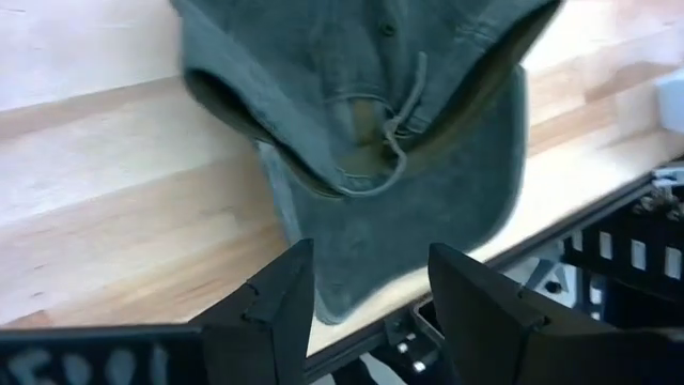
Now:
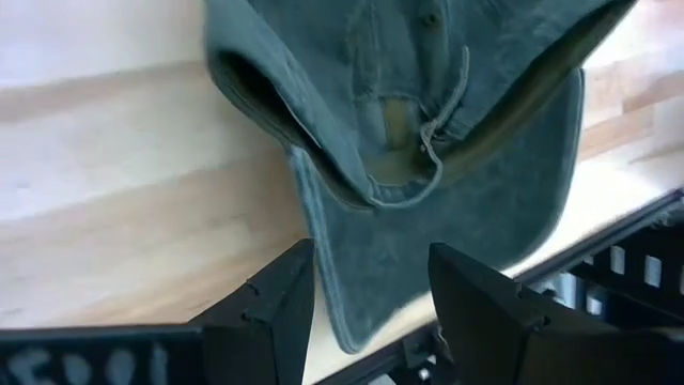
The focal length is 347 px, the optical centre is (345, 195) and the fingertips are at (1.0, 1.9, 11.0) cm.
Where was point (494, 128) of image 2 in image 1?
[451, 123]
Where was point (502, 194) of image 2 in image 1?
[464, 181]
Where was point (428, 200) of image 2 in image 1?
[394, 188]
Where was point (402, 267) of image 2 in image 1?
[375, 251]
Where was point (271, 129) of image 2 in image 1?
[241, 130]
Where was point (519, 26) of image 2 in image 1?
[467, 31]
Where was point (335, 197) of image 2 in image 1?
[304, 186]
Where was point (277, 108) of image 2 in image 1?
[243, 113]
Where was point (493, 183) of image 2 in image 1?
[454, 172]
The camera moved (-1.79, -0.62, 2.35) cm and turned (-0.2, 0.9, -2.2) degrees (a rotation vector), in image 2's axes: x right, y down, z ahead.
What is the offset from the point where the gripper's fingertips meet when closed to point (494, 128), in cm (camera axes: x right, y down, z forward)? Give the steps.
Match in image 1: (451, 123)
Lens distortion: small
Without the rotation = (451, 123) rotated by (0.2, -0.9, 2.2) degrees = (448, 126)
Parallax in x = 448 - 494 = -46 px
Pixels from centre = 448 - 345 = 103 px
Depth = (focal length * move right - pixels from centre * move ahead) / parallax = (347 * (-1.79) - 103 * 2.35) / (-46) = (-621.13 - 242.05) / (-46) = -863.18 / (-46) = 18.8 cm
Right of the camera = (x - centre x) * depth / focal length = (494 - 345) * 18.8 / 347 = 8.1 cm
Down from the camera = (y - centre y) * depth / focal length = (128 - 195) * 18.8 / 347 = -3.6 cm
From the fingertips = (right, down, depth) - fingertips = (8.1, -3.6, 18.8) - (1.0, 1.9, 11.0) = (7.1, -5.5, 7.8) cm
Would closing now pinch that exact spot? no
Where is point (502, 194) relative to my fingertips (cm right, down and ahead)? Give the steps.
Match in image 1: (464, 181)
Lens distortion: small
Without the rotation = (464, 181) rotated by (0.2, -0.9, 2.2) degrees = (458, 184)
Parallax in x = 458 - 502 = -44 px
Pixels from centre = 458 - 345 = 113 px
Depth = (focal length * move right - pixels from centre * move ahead) / parallax = (347 * (-1.79) - 113 * 2.35) / (-44) = (-621.13 - 265.55) / (-44) = -886.68 / (-44) = 20.2 cm
Right of the camera = (x - centre x) * depth / focal length = (502 - 345) * 20.2 / 347 = 9.1 cm
Down from the camera = (y - centre y) * depth / focal length = (194 - 195) * 20.2 / 347 = -0.1 cm
From the fingertips = (right, down, depth) - fingertips = (9.1, -0.1, 20.2) - (1.0, 1.9, 11.0) = (8.1, -2.0, 9.2) cm
Would closing now pinch that exact spot? no
